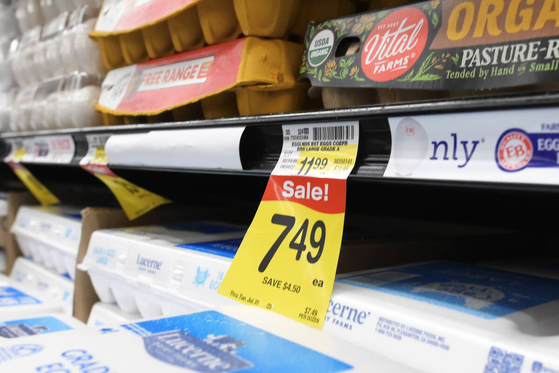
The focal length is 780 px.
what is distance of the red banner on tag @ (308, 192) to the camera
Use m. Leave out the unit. 0.582
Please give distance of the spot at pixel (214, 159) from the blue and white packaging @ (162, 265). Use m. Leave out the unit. 0.130
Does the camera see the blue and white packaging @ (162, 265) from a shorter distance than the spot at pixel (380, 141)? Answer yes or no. no
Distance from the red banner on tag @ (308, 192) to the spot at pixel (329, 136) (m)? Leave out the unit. 0.046
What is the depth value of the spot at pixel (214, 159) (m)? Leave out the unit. 0.650
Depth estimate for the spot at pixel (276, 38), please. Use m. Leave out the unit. 0.680
